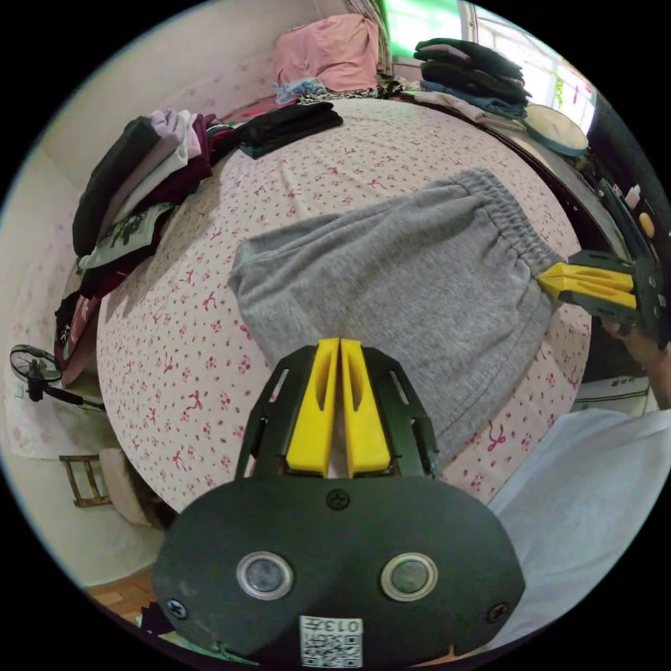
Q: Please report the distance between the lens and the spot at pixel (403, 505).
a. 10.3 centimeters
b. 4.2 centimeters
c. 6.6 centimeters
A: b
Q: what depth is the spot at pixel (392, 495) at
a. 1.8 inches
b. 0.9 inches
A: a
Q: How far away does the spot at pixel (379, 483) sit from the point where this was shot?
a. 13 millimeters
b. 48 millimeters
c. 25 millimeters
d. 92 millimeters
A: b
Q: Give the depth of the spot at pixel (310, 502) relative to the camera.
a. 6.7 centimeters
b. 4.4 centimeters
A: b
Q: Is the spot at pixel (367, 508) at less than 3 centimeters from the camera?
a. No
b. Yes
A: a
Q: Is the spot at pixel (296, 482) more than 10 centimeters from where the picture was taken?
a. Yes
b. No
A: b
